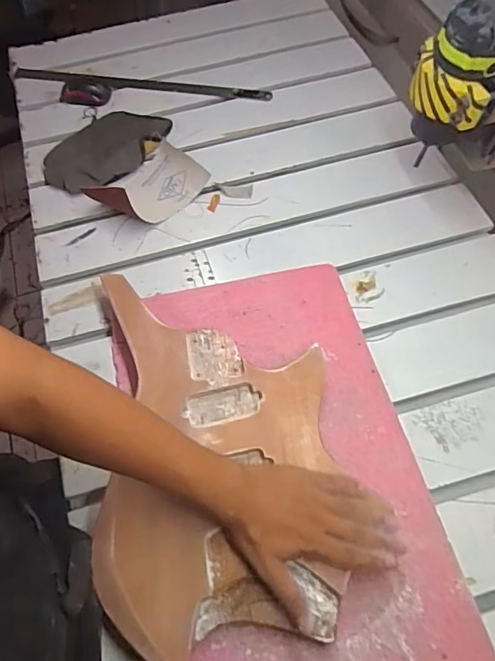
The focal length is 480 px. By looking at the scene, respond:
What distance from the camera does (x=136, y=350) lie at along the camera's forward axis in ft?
2.00

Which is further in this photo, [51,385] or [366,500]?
[366,500]

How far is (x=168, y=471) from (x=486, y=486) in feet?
1.30

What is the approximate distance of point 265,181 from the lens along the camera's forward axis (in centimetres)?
78.8

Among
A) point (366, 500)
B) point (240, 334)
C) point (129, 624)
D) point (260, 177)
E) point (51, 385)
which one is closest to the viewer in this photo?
point (51, 385)

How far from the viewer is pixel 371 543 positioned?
0.53 metres

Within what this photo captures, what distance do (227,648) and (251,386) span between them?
262 millimetres

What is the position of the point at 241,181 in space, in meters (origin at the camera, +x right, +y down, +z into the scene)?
(-0.014, -0.255, 0.787)

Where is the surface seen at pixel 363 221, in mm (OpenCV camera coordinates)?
(177, -178, 768)

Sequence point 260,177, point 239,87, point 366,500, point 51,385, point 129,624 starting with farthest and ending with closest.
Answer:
point 239,87 → point 260,177 → point 366,500 → point 129,624 → point 51,385

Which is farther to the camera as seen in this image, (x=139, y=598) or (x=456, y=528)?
(x=456, y=528)

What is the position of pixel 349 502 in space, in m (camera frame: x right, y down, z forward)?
(0.099, 0.170, 0.539)

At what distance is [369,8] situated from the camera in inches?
45.11

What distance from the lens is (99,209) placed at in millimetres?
750

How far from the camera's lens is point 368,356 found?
667mm

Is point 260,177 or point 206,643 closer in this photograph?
point 206,643

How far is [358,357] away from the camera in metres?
0.67

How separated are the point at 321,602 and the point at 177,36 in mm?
996

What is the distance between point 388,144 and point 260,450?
57.3 centimetres

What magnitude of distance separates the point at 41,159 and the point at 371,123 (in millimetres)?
588

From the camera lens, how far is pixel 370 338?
69.3 centimetres

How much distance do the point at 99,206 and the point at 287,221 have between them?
30.6cm

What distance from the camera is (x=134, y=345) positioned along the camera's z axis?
0.61m
